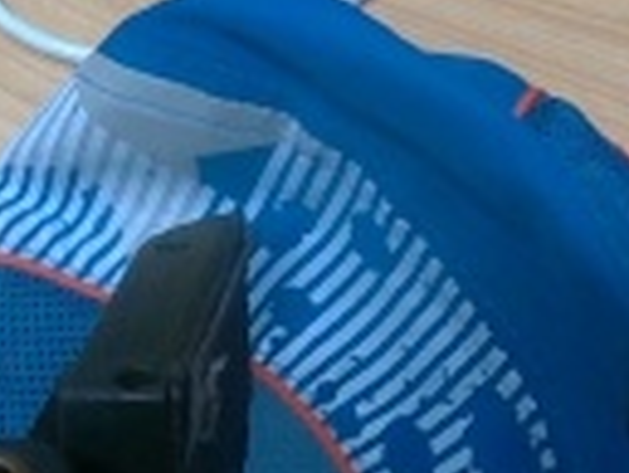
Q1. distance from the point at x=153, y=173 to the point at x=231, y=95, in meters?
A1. Approximately 0.023 m.

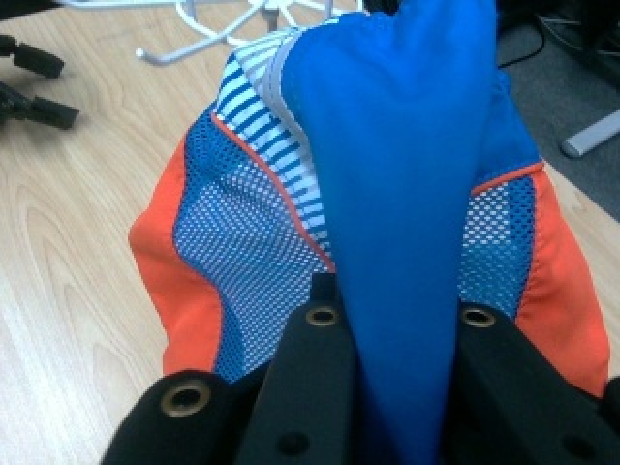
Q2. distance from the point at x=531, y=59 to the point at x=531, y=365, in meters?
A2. Approximately 1.871 m.

